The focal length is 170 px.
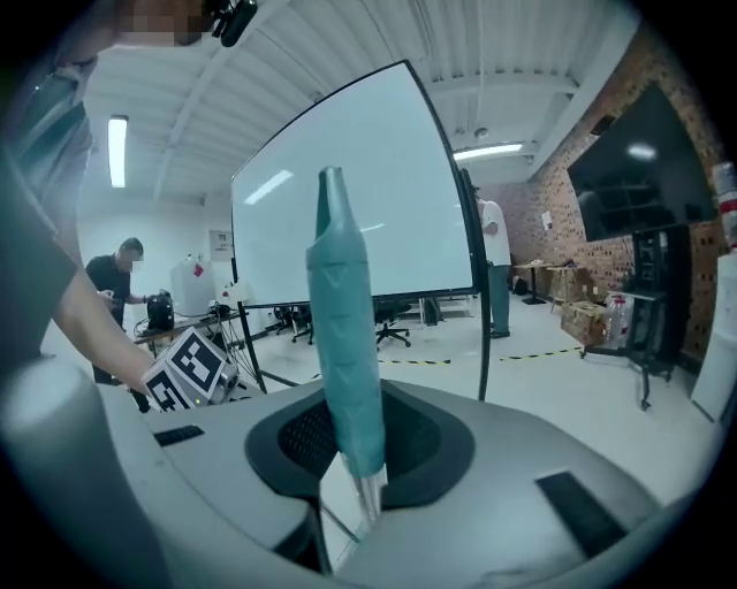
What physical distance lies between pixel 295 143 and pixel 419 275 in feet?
2.493

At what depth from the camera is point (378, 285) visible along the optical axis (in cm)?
52.4

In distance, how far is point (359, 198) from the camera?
50.4 cm

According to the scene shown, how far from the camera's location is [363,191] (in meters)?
0.495

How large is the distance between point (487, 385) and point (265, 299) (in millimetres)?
1544

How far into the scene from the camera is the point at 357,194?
1.657 feet

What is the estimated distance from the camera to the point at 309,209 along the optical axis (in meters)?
0.597

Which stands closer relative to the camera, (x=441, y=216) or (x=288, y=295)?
(x=441, y=216)

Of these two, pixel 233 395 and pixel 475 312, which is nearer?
pixel 233 395

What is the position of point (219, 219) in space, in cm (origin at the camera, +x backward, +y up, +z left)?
(-246.9, 132.4, 261.1)

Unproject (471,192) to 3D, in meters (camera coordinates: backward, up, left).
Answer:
(-0.364, 0.253, -0.274)

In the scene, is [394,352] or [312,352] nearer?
[394,352]

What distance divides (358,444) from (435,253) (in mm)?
449

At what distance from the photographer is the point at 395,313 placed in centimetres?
193.5

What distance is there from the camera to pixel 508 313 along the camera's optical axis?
5.425 feet

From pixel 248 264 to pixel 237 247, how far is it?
0.519 ft

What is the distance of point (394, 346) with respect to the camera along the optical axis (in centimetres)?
202.5
